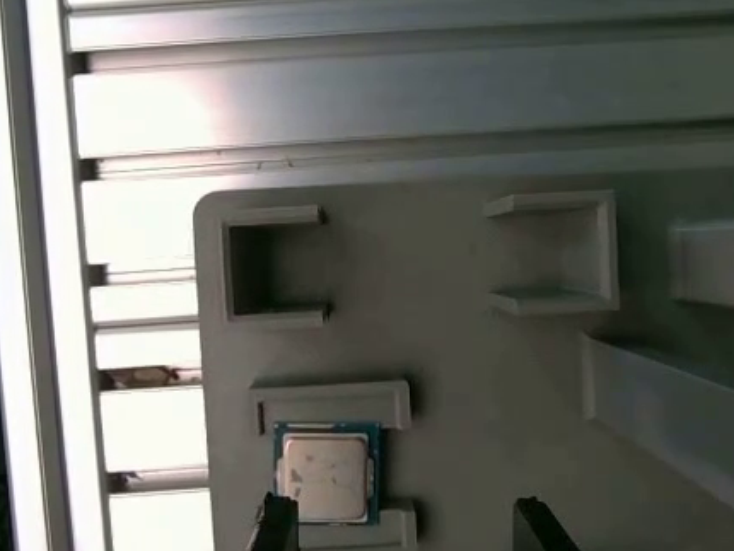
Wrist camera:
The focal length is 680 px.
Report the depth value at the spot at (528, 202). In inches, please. 8.3 in.
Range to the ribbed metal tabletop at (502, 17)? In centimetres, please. 25.2 cm.
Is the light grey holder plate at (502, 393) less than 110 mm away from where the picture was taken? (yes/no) No.
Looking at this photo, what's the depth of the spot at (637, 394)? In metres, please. 0.212 m.
